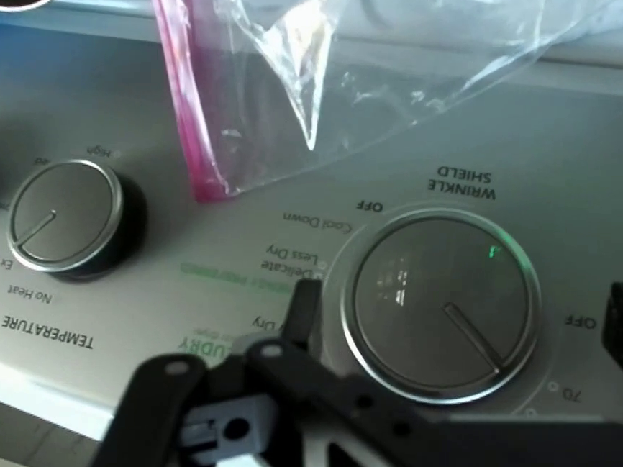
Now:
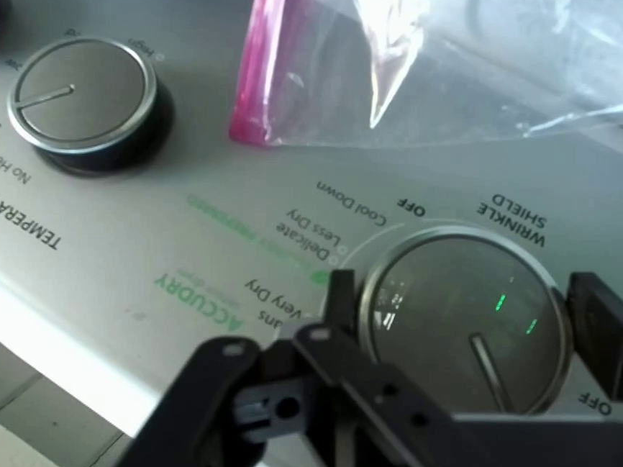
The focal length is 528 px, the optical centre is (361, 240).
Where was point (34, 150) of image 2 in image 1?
[45, 273]
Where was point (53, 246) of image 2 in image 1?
[89, 346]
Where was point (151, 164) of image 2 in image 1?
[142, 249]
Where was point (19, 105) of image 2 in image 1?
[18, 243]
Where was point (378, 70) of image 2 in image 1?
[296, 101]
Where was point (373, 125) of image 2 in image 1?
[311, 147]
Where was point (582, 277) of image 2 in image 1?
on the gripper
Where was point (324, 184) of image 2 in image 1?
[289, 213]
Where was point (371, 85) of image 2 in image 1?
[296, 116]
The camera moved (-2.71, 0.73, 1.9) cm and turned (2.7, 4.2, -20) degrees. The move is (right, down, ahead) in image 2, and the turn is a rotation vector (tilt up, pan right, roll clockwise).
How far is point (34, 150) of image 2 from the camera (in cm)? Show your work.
Match in image 1: (45, 273)
Lens distortion: small
With the camera's turn undone = (45, 273) rotated by (-2.7, -4.2, 20) degrees = (-5, 177)
Disparity in x = -5 - 34 = -39 px
Pixels from centre = -5 - 361 = -366 px
Depth = (focal length * move right - pixels from centre * move ahead) / disparity = (528 * (-2.71) - (-366) * 1.9) / (-39) = (-1430.88 - (-695.4)) / (-39) = -735.48 / (-39) = 18.9 cm
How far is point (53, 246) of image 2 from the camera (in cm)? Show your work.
Match in image 1: (89, 346)
Lens distortion: small
With the camera's turn undone = (89, 346) rotated by (-2.7, -4.2, 20) degrees = (11, 265)
Disparity in x = 11 - 53 = -42 px
Pixels from centre = 11 - 361 = -350 px
Depth = (focal length * move right - pixels from centre * move ahead) / disparity = (528 * (-2.71) - (-350) * 1.9) / (-42) = (-1430.88 - (-665)) / (-42) = -765.88 / (-42) = 18.2 cm
